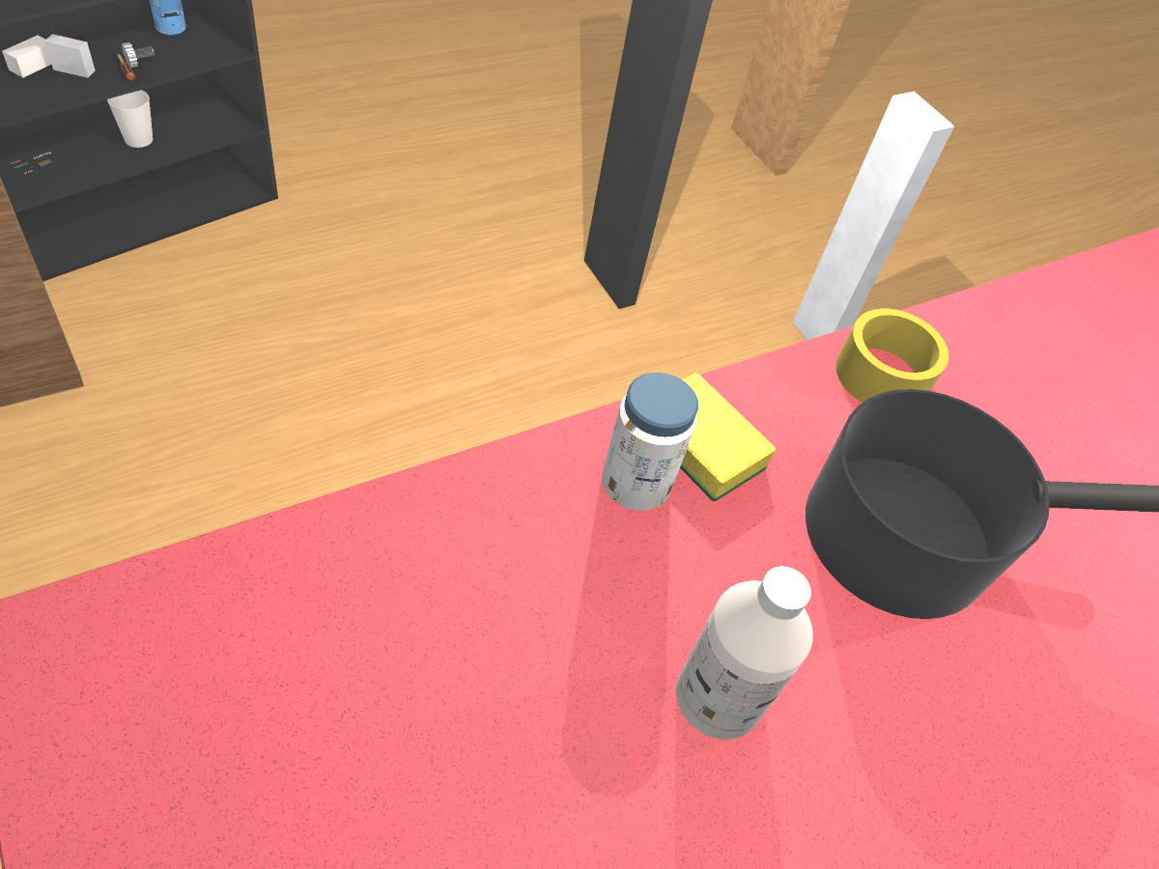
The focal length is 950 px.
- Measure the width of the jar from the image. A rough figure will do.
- Close to 0.06 meters.
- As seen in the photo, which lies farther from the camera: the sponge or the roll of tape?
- The roll of tape, by depth.
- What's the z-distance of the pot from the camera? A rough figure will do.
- Somewhere near 0.85 meters.
